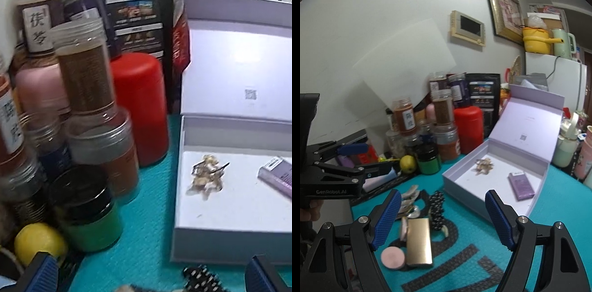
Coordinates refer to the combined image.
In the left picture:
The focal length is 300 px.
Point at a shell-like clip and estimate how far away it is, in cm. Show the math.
Location: (208, 174)
Opposite edges: (204, 193), (212, 156)
Size in the image = √((212 - 204)² + (193 - 156)²) = 38 px
Real size ≈ 5.2 cm
Distance from the camera = focal length · real size / size in the image = 300 · 5.2 / 38 = 41.1 cm
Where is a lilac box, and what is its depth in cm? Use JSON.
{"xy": [267, 242], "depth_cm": 28.8}
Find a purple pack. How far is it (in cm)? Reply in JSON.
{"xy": [291, 183], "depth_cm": 38.3}
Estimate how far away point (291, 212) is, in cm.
36.7
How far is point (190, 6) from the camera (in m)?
0.49
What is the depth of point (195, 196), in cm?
39.6
